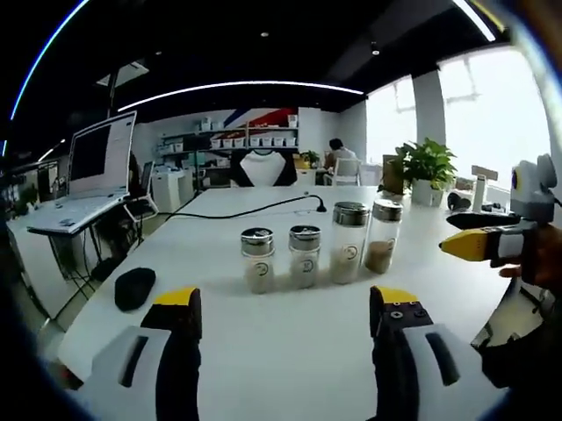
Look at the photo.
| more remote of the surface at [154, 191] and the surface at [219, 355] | the surface at [154, 191] |
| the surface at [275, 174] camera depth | 130 cm |
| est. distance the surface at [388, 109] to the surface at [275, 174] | 336 cm |
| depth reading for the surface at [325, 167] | 321 cm |
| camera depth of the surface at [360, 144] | 435 cm |
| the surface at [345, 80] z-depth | 328 cm |
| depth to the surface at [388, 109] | 303 cm |
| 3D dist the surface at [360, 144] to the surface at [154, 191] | 484 cm |
